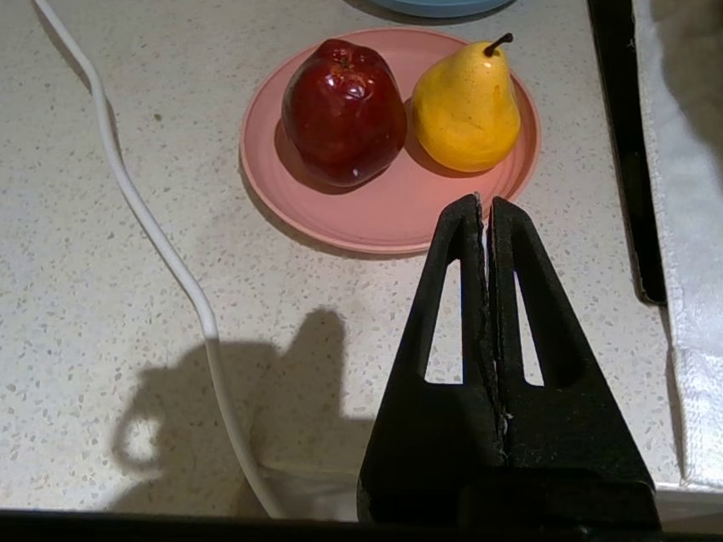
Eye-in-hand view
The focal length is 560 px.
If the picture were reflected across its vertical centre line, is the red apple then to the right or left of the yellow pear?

right

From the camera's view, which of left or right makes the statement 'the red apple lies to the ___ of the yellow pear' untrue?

right

